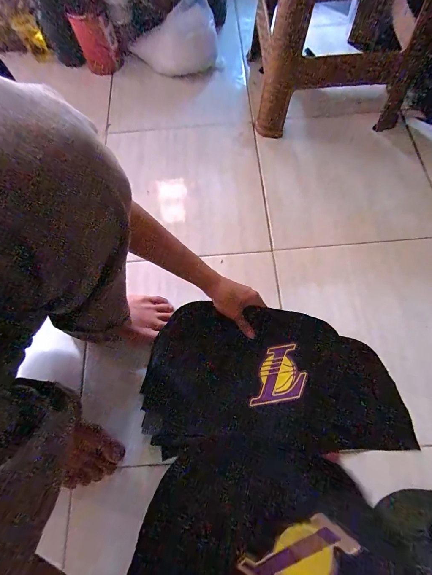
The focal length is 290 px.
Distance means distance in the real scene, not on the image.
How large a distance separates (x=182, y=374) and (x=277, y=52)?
80.1 cm

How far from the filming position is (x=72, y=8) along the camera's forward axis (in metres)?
0.83

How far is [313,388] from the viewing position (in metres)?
0.52

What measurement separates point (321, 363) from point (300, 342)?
0.05m

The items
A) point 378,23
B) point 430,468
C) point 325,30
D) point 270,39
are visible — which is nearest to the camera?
point 430,468

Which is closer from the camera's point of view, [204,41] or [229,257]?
[229,257]

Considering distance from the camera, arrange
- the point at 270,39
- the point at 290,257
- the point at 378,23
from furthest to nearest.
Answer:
1. the point at 378,23
2. the point at 270,39
3. the point at 290,257

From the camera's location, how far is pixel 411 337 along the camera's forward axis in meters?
0.53

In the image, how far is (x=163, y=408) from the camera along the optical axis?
1.726 ft

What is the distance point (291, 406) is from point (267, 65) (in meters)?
0.85

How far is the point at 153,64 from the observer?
92.1 centimetres

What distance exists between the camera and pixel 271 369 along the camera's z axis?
52.4cm

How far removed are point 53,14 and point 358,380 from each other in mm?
1248

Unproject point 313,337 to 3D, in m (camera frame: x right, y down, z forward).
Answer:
(0.181, 0.096, 0.530)

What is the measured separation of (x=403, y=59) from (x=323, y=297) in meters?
0.57

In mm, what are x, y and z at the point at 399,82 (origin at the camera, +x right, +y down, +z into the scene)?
(447, -498, 698)

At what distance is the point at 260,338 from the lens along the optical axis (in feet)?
1.75

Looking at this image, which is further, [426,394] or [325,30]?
[325,30]

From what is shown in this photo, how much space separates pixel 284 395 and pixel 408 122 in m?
0.79

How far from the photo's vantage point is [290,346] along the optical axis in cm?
53.3

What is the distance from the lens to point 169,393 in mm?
536

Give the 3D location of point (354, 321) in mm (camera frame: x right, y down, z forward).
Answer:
(276, 70, 566)

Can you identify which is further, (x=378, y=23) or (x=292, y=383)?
(x=378, y=23)
